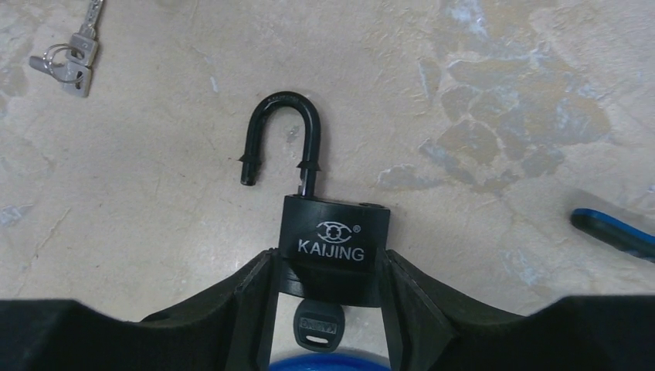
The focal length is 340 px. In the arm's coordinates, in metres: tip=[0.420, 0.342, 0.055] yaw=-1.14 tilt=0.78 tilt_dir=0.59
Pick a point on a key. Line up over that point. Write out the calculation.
Key: at (316, 324)
Going straight down, the gripper lands at: (332, 265)
Offset right in the picture ~ -0.010 m
Offset up in the picture ~ -0.032 m
Picture right, in the arm's axes = (cos(yaw), sin(yaw)) = (cos(-1.14), sin(-1.14)) = (0.418, -0.909)
Picture up, in the arm's axes = (-sin(yaw), cos(yaw)) = (0.909, 0.418)
Move = offset right * picture right + offset up * picture up = -0.010 * (0.418, -0.909) + (-0.032) * (0.909, 0.418) = (-0.033, -0.004) m
Goal = tip + move = (0.420, 0.342) + (-0.033, -0.004) = (0.387, 0.338) m
Length of the move = sqrt((-0.033)**2 + (-0.004)**2) = 0.033 m
Lined up already (within 0.02 m)? 0.033 >= 0.02, so no
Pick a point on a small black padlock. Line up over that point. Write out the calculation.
Small black padlock: at (335, 239)
Going straight down, the gripper lands at: (332, 265)
Offset right in the picture ~ 0.001 m
Offset up in the picture ~ 0.013 m
Picture right, in the arm's axes = (cos(yaw), sin(yaw)) = (cos(-1.14), sin(-1.14)) = (0.418, -0.909)
Picture up, in the arm's axes = (-sin(yaw), cos(yaw)) = (0.909, 0.418)
Move = offset right * picture right + offset up * picture up = 0.001 * (0.418, -0.909) + 0.013 * (0.909, 0.418) = (0.012, 0.005) m
Goal = tip + move = (0.420, 0.342) + (0.012, 0.005) = (0.432, 0.347) m
Length of the move = sqrt(0.012**2 + 0.005**2) = 0.013 m
Lined up already (within 0.02 m)? 0.013 < 0.02, so yes
